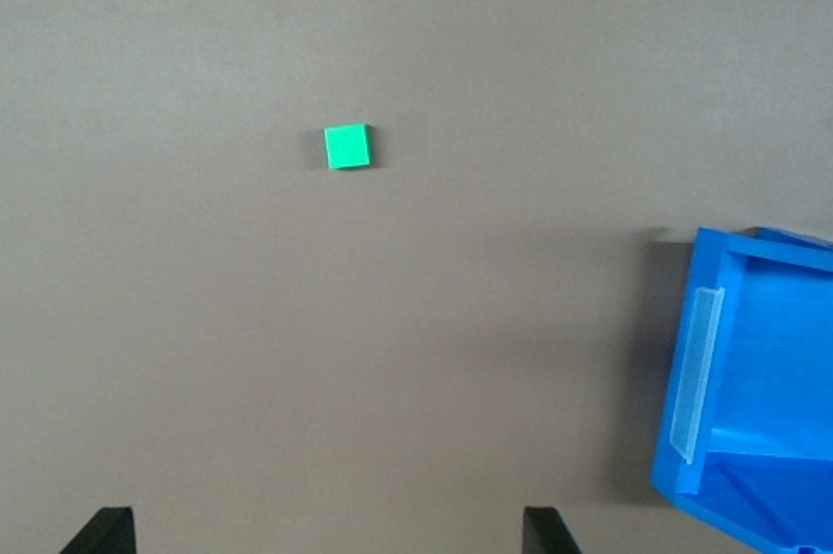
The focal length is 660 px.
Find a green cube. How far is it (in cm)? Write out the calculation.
Location: (345, 141)
Opposite edges: (345, 124), (350, 166)
Apparent span = √((350 − 345)² + (166 − 124)²) = 42 px
Real span ≈ 3.5 cm
Distance = focal length × real span / apparent span = 660 × 3.5 / 42 = 55.0 cm
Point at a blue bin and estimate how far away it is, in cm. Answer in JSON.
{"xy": [784, 440], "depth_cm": 62.7}
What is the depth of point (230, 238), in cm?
61.9
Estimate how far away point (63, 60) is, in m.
0.59
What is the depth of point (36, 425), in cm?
67.9
